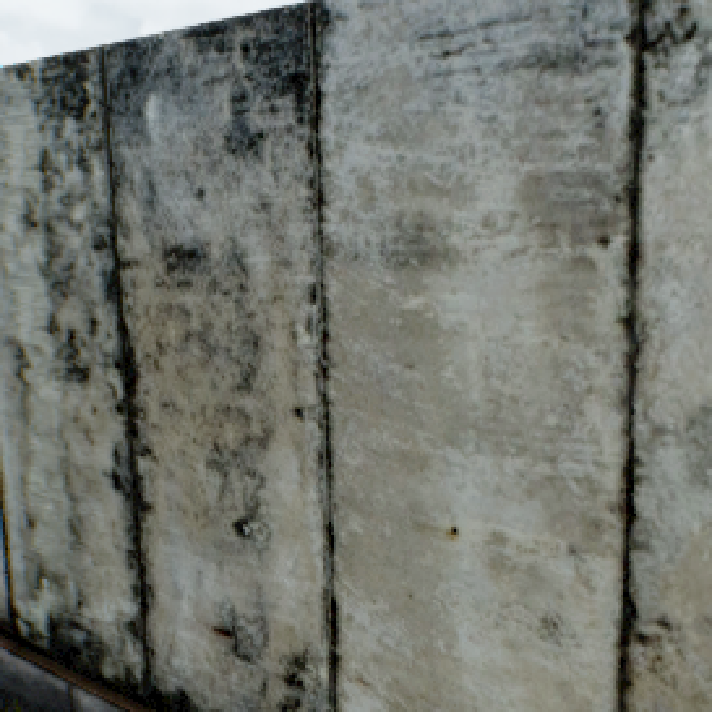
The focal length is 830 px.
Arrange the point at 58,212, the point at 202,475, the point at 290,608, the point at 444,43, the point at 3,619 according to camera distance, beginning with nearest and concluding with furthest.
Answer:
the point at 444,43 < the point at 290,608 < the point at 202,475 < the point at 58,212 < the point at 3,619

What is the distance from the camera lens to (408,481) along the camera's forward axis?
2.86 m

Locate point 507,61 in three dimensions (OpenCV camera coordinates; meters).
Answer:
(0.45, -0.85, 2.42)

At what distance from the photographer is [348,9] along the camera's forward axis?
9.29ft

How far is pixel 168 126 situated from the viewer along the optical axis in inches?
140

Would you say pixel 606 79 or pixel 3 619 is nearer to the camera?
pixel 606 79

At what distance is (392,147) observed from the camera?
2760 mm

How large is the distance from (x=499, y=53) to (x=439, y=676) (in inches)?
80.4

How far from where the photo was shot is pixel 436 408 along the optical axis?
2.74 metres

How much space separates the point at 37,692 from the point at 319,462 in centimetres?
267

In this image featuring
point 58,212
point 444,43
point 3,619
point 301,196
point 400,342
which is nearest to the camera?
point 444,43

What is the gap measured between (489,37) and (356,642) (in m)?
2.14

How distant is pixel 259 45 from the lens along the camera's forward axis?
3142 mm

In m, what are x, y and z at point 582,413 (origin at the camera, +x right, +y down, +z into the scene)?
(0.67, 0.17, 2.35)

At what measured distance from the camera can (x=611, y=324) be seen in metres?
2.26

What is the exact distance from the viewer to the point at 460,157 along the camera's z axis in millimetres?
2576

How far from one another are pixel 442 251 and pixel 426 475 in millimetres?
747

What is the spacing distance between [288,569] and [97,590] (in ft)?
4.68

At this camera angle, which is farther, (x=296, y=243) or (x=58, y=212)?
(x=58, y=212)

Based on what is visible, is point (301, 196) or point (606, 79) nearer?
point (606, 79)

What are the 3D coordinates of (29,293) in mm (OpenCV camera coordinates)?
(-1511, -288, 4440)

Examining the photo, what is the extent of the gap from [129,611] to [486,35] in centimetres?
310

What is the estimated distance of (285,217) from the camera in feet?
10.3
